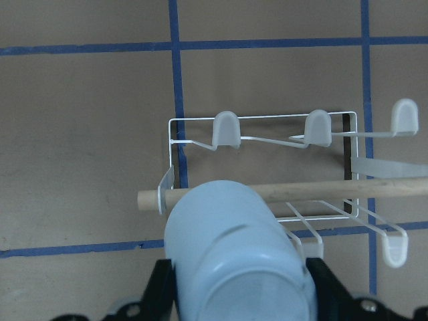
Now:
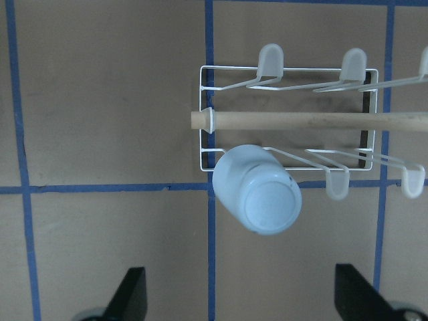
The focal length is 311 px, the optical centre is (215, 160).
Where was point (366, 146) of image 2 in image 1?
hidden
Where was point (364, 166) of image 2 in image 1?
[350, 212]
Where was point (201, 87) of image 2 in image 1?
[171, 141]
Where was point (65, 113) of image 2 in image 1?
[29, 172]
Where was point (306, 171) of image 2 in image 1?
[288, 221]
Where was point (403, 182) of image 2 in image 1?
[385, 250]
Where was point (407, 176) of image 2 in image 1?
[388, 244]
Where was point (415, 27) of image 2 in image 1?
[393, 65]
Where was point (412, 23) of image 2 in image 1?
[389, 62]
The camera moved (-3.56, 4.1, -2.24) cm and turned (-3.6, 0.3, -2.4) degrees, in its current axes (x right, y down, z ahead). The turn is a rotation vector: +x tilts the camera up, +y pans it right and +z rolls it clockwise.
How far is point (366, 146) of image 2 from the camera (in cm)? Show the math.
In image 1: hidden, so can't triangulate
Estimated depth ≈ 42.2 cm
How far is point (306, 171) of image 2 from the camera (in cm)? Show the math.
In image 1: (288, 221)
Lens distortion: small
Without the rotation = (288, 221) rotated by (3.6, -0.3, 2.4) degrees = (283, 204)
Parallax in y = 204 - 171 = 33 px
Pixels from centre = 204 - 160 = 44 px
Depth = (focal length * move down - pixels from centre * move ahead) / parallax = (311 * 4.1 - 44 * (-2.24)) / 33 = (1275.1 - (-98.56)) / 33 = 1373.66 / 33 = 41.6 cm
